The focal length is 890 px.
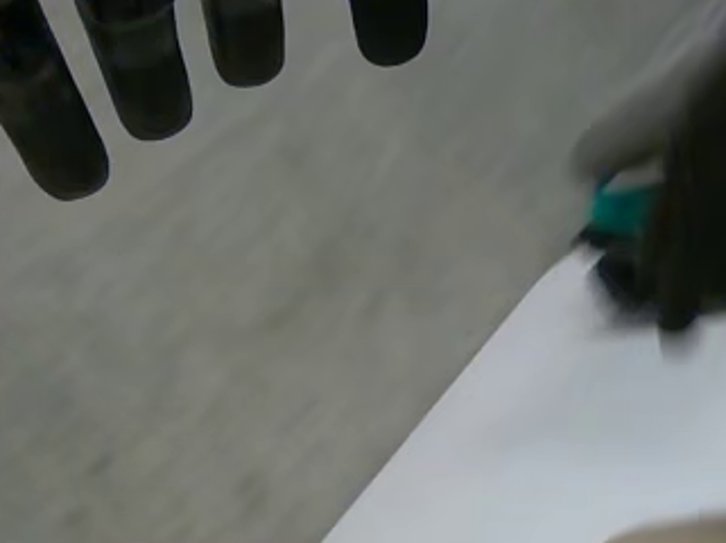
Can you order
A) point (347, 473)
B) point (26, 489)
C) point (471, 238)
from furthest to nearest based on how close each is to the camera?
point (471, 238) → point (347, 473) → point (26, 489)

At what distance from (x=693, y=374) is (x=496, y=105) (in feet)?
1.622

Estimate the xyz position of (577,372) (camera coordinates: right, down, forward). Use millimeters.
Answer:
(161, 75, 653)

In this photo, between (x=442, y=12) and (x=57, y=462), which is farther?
(x=442, y=12)

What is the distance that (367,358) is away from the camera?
0.785 metres

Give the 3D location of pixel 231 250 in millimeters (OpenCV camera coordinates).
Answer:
(-106, -16, 737)

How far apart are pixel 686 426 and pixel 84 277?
430 mm

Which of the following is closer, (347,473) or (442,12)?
(347,473)

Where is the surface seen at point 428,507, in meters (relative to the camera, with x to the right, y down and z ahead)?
(0.047, 0.171, 0.625)

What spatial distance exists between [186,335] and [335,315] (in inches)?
5.58

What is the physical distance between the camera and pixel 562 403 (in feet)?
2.046

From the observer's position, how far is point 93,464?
0.626m

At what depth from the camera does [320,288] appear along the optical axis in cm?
77.4

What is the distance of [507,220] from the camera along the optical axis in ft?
3.054

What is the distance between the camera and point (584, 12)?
1099 millimetres

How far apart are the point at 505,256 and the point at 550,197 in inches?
4.32

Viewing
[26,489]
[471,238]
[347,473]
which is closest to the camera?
[26,489]

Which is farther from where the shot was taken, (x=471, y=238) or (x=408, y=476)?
(x=471, y=238)

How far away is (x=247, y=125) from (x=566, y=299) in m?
0.323

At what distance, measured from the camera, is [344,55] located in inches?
33.90

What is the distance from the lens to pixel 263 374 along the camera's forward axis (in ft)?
2.368

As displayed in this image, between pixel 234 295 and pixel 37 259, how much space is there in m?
0.153

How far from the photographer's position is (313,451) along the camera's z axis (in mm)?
728
